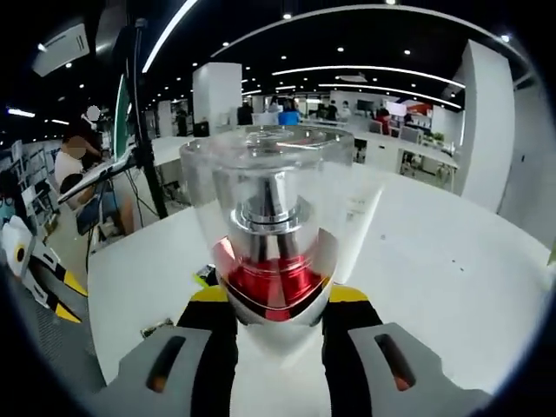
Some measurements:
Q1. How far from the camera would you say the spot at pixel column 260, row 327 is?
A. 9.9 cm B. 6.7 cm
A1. B

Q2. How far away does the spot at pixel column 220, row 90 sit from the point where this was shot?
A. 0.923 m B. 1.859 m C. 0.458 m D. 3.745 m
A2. D

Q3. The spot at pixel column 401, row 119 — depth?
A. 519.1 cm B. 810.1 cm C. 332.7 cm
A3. C

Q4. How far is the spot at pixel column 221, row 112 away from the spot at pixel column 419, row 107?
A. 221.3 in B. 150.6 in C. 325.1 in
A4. A

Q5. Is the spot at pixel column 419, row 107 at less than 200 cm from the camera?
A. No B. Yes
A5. A

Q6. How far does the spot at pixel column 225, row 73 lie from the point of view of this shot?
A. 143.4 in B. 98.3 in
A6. A

